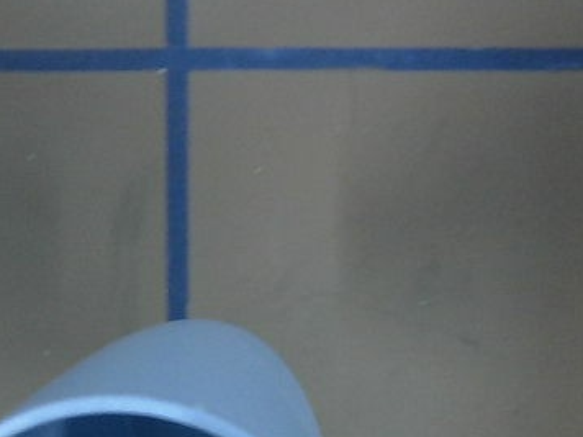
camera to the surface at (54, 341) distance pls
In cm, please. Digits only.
34.3
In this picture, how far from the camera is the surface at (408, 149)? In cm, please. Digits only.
33.5
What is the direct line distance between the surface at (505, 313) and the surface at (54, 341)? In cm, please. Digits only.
20.2
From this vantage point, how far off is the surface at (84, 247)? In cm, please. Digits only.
34.2
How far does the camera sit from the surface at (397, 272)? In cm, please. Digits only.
33.6
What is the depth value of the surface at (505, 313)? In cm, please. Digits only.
33.3
